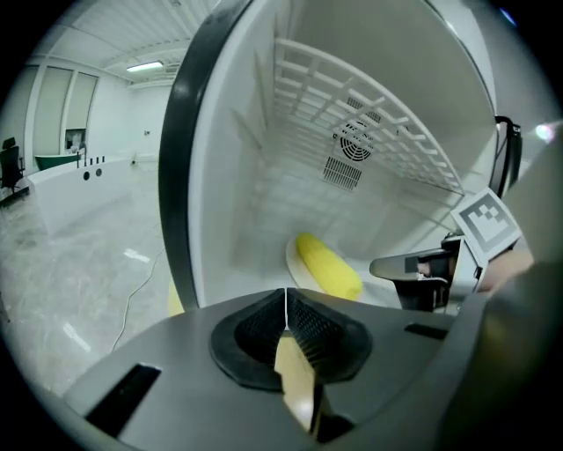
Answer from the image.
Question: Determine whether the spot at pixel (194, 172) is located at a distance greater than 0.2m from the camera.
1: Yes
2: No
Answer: 2

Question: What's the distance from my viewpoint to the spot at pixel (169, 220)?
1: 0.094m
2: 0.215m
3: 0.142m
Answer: 1

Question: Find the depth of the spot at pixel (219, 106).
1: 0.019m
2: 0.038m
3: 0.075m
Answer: 3

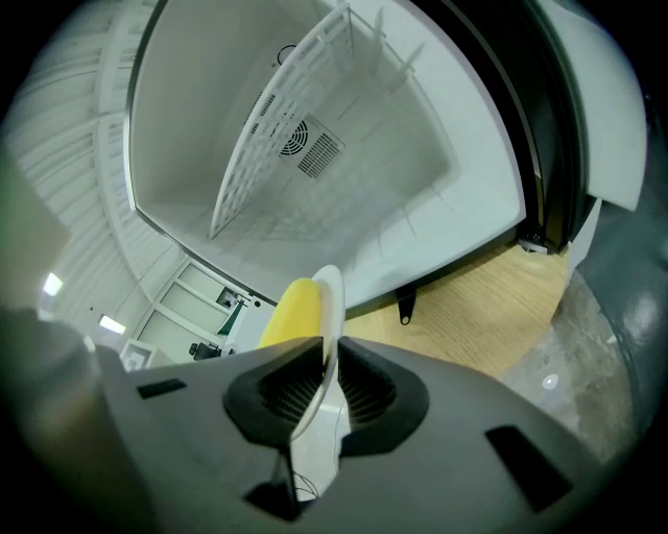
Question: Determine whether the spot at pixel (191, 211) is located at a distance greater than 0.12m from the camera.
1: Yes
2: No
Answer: 1

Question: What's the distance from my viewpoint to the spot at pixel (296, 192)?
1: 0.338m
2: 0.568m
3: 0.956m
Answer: 1

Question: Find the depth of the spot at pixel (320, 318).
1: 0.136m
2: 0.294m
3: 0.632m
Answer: 1

